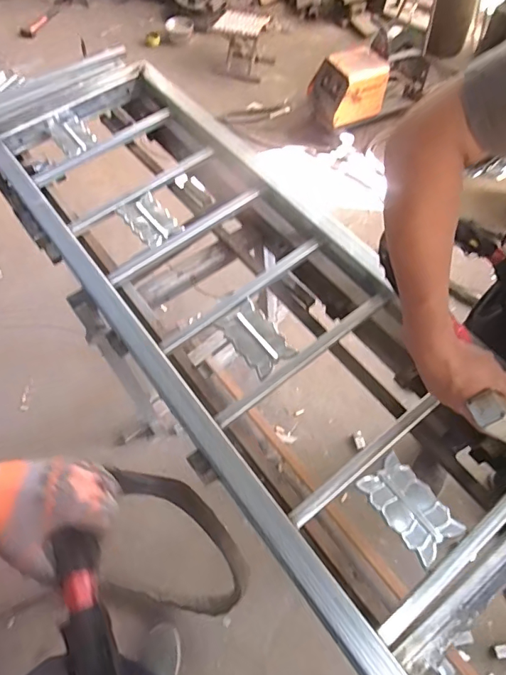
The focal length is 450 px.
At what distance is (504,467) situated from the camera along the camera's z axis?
2.315ft

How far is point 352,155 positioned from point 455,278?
0.929m

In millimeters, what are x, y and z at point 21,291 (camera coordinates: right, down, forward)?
(-1050, -208, 2034)

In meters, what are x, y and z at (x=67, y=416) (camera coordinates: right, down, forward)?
(-0.733, 0.314, 1.776)

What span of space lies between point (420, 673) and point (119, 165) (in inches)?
46.66

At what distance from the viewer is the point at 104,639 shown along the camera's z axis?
37.8cm

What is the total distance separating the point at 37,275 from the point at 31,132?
3.654 feet

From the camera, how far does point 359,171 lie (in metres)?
2.393

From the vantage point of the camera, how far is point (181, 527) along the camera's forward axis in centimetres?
137.3

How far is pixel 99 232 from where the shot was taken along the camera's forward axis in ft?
5.992

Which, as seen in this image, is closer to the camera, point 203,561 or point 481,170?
point 203,561

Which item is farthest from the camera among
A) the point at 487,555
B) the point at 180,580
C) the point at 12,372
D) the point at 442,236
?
the point at 12,372

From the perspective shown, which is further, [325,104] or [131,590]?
[325,104]

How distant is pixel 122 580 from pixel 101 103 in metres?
1.358

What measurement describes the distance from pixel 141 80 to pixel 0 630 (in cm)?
155.0

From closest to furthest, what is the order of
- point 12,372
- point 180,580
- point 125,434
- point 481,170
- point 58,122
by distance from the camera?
point 58,122 < point 180,580 < point 125,434 < point 12,372 < point 481,170

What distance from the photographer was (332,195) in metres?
2.430

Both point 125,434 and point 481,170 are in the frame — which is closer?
point 125,434

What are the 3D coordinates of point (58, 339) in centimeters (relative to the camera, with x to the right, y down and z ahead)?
(-83.4, 1.1, 192.3)

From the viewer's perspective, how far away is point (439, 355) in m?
0.502

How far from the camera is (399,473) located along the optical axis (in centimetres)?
63.1

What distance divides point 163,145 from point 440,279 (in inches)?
36.33

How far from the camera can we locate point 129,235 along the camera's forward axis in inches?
73.13
